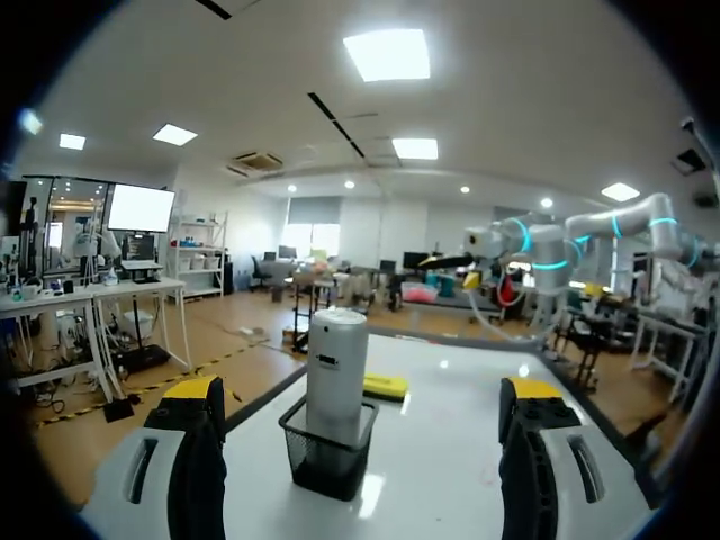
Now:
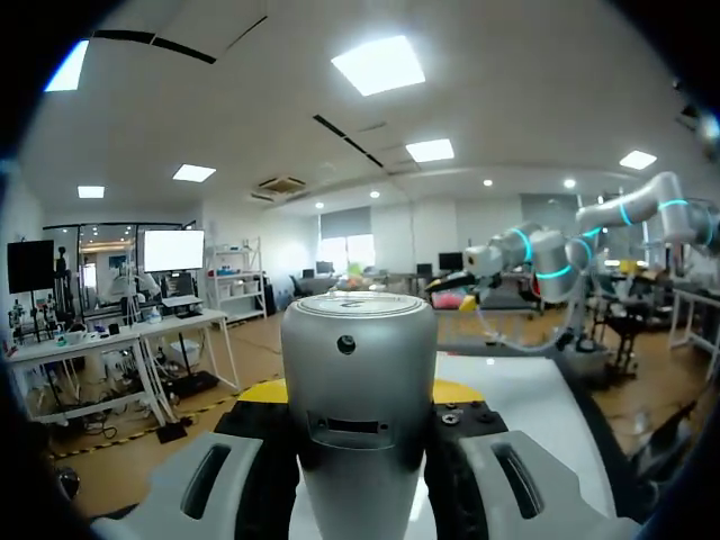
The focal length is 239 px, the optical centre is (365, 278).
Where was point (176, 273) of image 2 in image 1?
[139, 235]
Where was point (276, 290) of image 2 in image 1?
[235, 269]
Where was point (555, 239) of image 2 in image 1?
[555, 232]
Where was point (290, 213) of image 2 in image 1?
[262, 192]
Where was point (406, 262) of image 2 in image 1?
[370, 257]
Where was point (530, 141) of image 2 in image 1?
[516, 156]
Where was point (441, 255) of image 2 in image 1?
[406, 254]
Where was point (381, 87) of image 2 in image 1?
[384, 75]
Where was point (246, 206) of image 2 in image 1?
[220, 178]
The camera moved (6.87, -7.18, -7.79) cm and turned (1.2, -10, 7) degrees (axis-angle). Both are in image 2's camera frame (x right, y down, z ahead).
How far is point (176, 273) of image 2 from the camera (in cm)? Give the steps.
Match in image 1: (139, 235)
Lens distortion: too large to triangulate
Depth: about 164.2 cm
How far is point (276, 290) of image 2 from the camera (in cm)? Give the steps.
Match in image 1: (235, 269)
Lens distortion: too large to triangulate
Depth: about 536.7 cm
